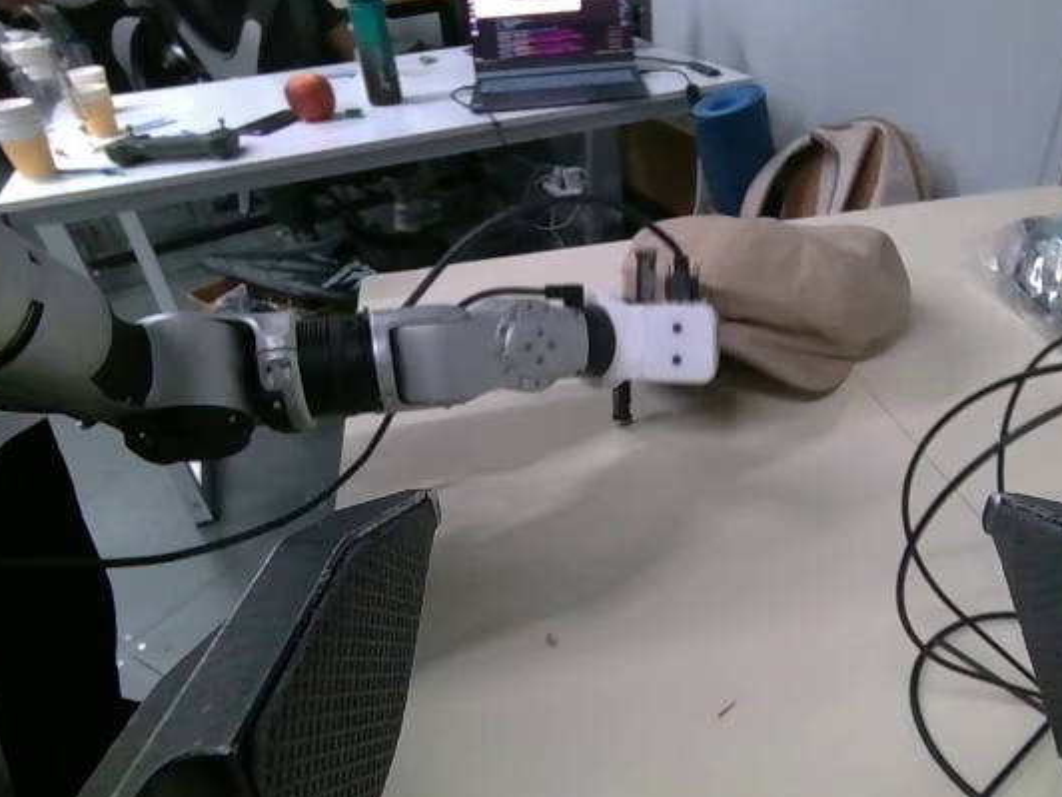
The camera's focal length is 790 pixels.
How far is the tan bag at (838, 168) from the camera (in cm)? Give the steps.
Actual size ≈ 24.3 cm
Endpoints: (750, 183), (919, 155)
Apparent size = √((919 - 750)² + (183 - 155)²) = 171 px
Distance = focal length · actual size / apparent size = 790 · 24.3 / 171 = 112.3 cm
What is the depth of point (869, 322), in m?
0.596
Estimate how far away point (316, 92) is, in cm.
120.7
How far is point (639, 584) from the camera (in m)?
0.435
